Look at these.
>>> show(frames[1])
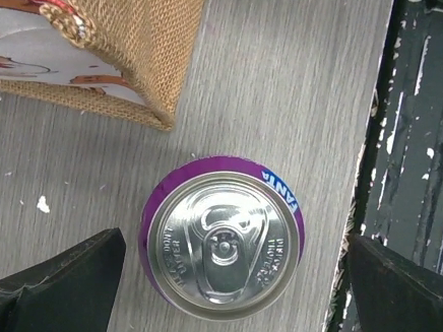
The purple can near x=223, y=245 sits 11 mm from the gripper's fingertips.
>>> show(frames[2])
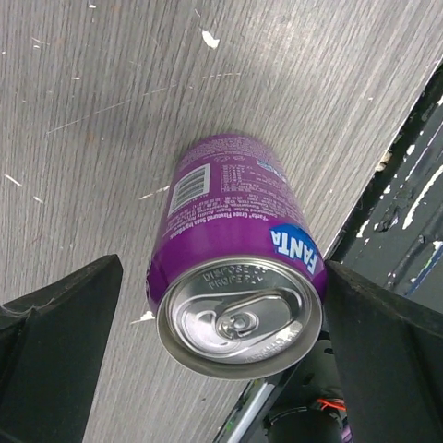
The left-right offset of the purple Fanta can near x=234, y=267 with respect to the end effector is 5 mm right.
